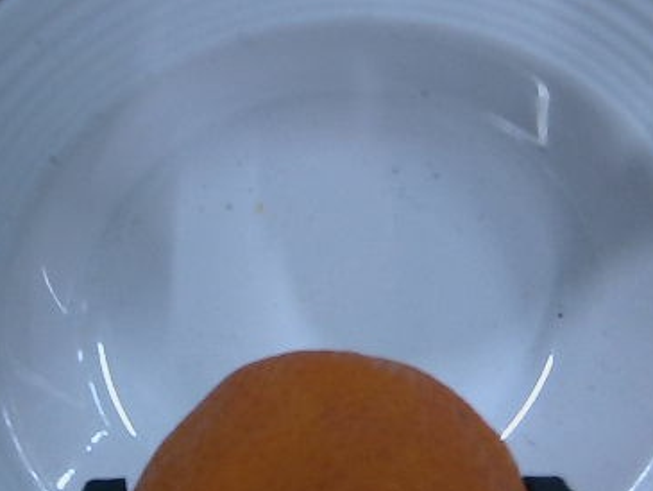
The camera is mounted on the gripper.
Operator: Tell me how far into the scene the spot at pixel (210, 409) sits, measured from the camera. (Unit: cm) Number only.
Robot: 14.4
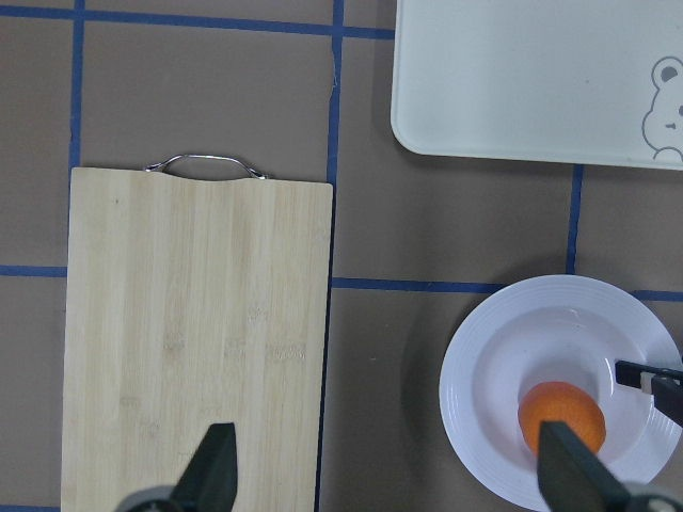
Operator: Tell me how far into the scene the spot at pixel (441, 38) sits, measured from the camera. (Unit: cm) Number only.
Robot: 46.8
